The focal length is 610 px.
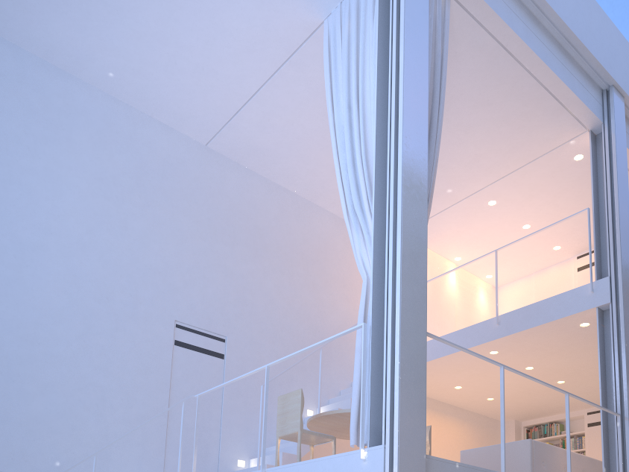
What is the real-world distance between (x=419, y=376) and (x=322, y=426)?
106 cm

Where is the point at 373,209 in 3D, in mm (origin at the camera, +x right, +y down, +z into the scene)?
(234, -95, 2693)

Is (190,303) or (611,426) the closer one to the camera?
(611,426)

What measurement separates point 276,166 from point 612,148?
7.05 ft

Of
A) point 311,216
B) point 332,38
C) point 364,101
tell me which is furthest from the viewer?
point 311,216

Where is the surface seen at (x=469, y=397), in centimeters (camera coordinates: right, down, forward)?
(138, 134, 534)

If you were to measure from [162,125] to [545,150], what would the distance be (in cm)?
249

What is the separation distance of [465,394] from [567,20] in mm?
2669

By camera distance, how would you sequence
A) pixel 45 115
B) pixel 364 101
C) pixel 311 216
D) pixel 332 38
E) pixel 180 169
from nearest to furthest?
pixel 364 101
pixel 332 38
pixel 45 115
pixel 180 169
pixel 311 216

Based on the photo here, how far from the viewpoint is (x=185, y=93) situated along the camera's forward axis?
4260 mm

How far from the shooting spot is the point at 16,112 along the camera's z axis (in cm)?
383

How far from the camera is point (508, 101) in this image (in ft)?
13.8

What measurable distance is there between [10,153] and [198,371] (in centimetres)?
151

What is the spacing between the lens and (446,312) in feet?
18.0

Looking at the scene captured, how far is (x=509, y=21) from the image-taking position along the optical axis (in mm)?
3808

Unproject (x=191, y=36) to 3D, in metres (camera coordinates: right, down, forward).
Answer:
(-0.66, -0.98, 3.92)

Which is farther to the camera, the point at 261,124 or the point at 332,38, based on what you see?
the point at 261,124

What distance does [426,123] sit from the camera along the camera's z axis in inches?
112

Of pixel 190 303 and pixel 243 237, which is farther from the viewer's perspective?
pixel 243 237

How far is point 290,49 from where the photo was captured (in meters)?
3.96

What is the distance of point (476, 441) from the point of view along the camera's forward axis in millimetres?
5619

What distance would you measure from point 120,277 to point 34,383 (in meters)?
0.85

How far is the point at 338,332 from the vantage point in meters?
4.79
